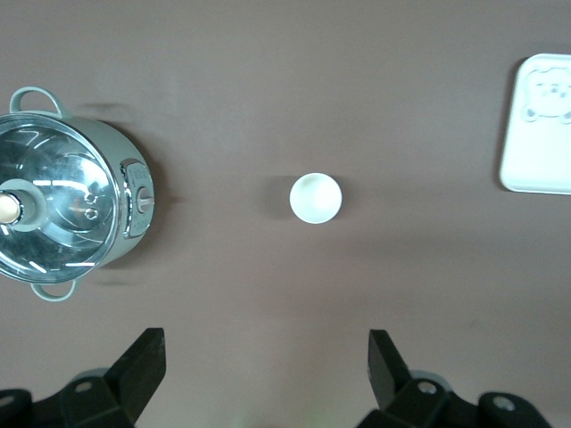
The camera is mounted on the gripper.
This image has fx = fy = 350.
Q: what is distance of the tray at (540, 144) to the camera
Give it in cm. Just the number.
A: 57.7
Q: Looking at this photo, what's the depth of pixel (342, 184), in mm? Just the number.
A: 602
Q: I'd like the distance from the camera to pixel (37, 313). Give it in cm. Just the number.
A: 65.9
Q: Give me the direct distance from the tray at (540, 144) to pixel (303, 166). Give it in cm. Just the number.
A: 40.0
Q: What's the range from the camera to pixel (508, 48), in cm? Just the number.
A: 55.4
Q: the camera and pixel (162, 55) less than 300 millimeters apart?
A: No
